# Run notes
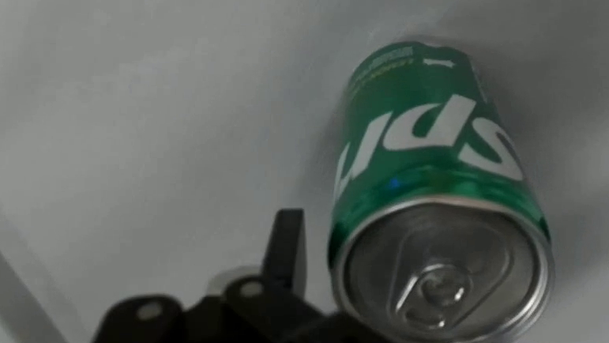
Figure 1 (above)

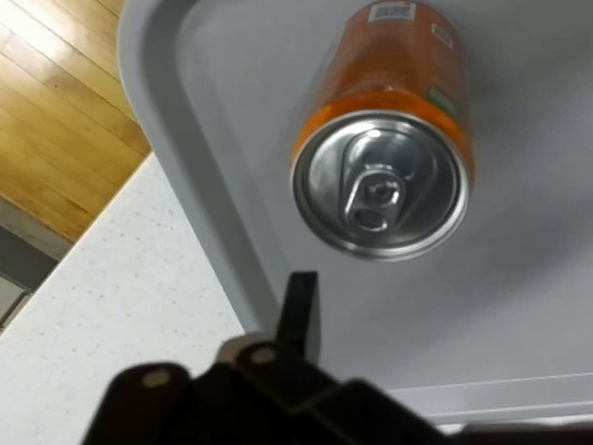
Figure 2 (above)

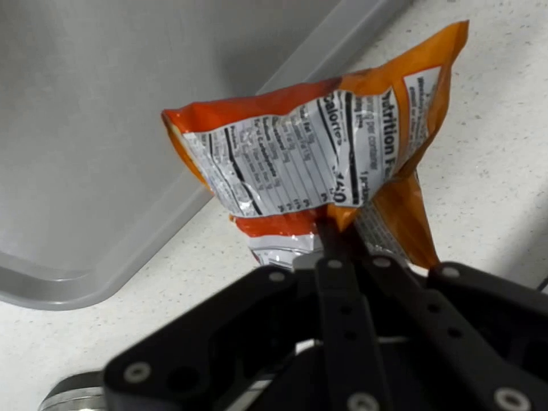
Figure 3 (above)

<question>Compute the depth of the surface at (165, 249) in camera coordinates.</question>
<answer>12.7 inches</answer>
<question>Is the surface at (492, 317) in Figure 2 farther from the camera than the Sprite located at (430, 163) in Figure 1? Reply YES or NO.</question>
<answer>YES</answer>
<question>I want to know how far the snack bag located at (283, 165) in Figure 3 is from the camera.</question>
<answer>5.7 inches</answer>
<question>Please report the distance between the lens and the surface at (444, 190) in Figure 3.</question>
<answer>12.8 inches</answer>
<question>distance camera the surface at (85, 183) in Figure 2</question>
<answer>57.9 inches</answer>
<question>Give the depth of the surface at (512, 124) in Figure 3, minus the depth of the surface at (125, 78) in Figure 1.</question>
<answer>2.2 inches</answer>
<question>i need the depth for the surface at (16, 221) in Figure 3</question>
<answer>11.0 inches</answer>
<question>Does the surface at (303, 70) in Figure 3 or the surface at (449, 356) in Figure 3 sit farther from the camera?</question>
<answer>the surface at (303, 70) in Figure 3</answer>
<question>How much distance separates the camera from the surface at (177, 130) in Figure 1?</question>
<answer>9.7 inches</answer>
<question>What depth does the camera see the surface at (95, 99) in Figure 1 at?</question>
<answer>9.5 inches</answer>
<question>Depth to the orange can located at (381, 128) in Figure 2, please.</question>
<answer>6.6 inches</answer>
